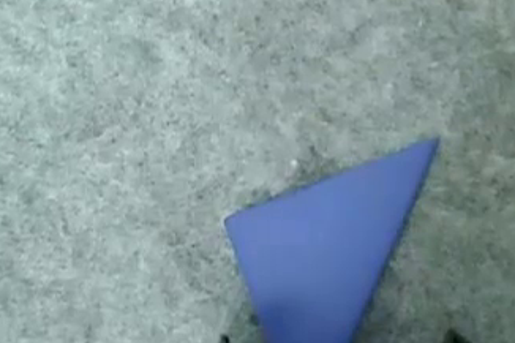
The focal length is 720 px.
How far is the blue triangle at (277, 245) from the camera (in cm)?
12.4
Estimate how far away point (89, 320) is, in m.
0.133
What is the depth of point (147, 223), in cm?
13.5
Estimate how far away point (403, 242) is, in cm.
13.4
